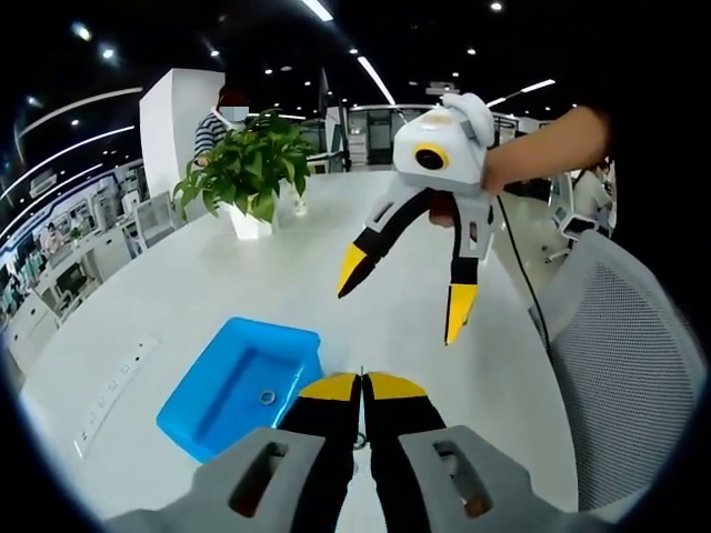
straight-line distance the point at (219, 403) to the container at (239, 383) (metres) = 0.037
straight-line distance the point at (474, 212) to the point at (419, 149) (metres) = 0.072
straight-line distance the point at (393, 121) to the point at (354, 362) (metres) = 6.290
straight-line distance the point at (359, 111) to the point at (277, 77) (metres) = 2.464
depth to the container at (239, 383) (metres) = 0.223
